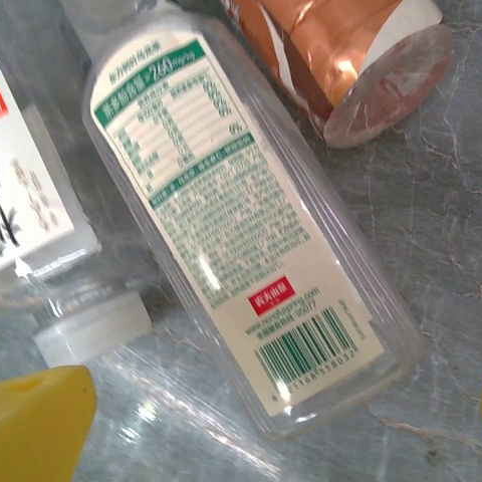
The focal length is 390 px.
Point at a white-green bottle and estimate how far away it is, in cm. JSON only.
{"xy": [254, 252], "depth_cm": 11.1}
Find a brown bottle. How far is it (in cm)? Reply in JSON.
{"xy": [353, 51], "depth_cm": 11.1}
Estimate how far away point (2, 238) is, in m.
0.136
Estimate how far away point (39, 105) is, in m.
0.146
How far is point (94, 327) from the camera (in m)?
0.146
